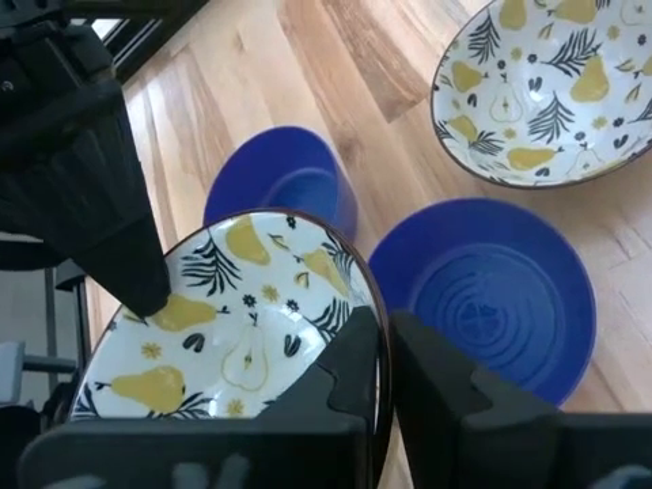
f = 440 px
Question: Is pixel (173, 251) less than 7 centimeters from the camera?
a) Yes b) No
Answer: b

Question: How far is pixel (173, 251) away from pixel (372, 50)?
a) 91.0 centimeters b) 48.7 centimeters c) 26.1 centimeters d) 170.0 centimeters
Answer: c

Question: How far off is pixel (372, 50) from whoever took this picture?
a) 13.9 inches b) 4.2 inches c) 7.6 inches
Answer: a

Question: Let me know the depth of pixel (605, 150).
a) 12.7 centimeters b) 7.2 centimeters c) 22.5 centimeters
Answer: c

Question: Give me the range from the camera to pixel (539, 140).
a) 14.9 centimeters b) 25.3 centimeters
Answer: b

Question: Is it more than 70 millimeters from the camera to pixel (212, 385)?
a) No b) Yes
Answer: b

